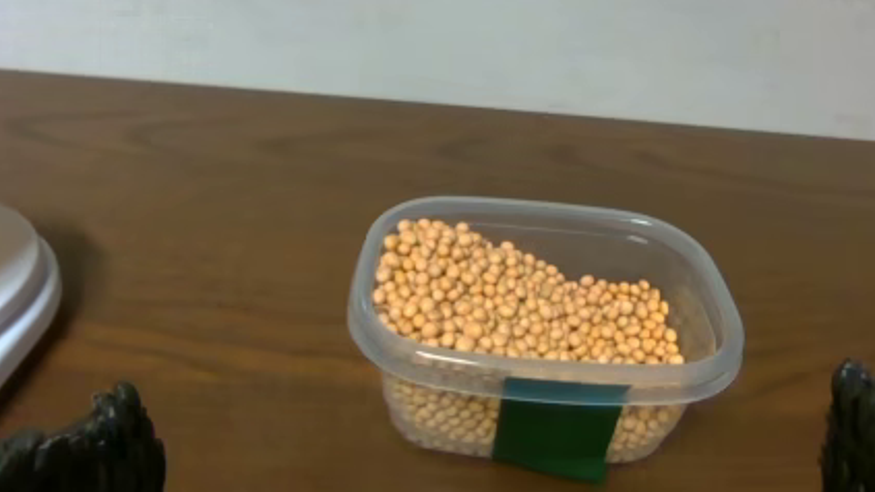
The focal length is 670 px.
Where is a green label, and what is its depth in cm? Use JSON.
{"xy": [553, 435], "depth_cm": 26.9}
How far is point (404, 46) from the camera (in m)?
0.589
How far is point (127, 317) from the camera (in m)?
0.346
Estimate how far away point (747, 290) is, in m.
0.411
